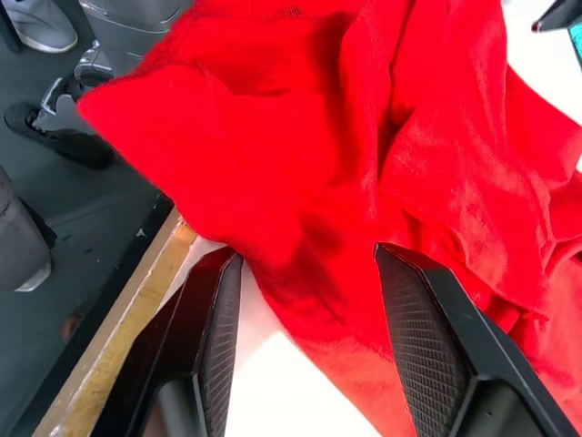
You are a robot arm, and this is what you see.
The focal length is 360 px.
In this picture, how far from the camera is the spot at pixel (388, 80)? Answer: Seen from the camera, the spot at pixel (388, 80) lies at a depth of 130 millimetres.
Hey, which is nearer the camera, the spot at pixel (431, 409) or the spot at pixel (381, 248)? Answer: The spot at pixel (431, 409) and the spot at pixel (381, 248) differ in depth, and the closer of them is the spot at pixel (431, 409).
At what distance from the camera does the spot at pixel (205, 40) appear? Answer: The spot at pixel (205, 40) appears at a camera distance of 104 millimetres.
i need the depth for the spot at pixel (276, 118) Answer: The range from the camera to the spot at pixel (276, 118) is 105 millimetres.
